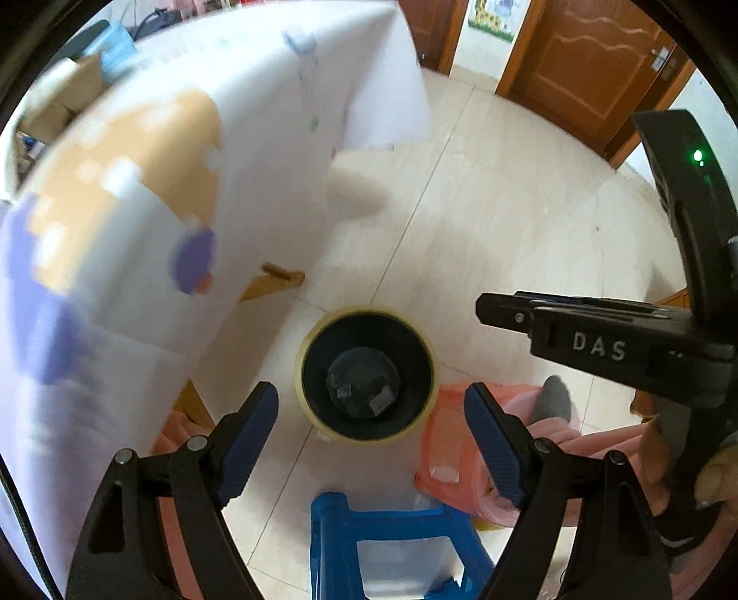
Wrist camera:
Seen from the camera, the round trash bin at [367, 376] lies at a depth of 0.68 meters.
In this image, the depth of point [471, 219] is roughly 0.80 meters.
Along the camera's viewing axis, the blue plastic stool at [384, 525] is 0.45 meters out.
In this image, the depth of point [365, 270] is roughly 0.73 meters.
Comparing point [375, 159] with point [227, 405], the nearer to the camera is point [227, 405].
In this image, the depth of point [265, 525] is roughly 0.54 meters.
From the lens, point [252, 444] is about 0.09 meters away.
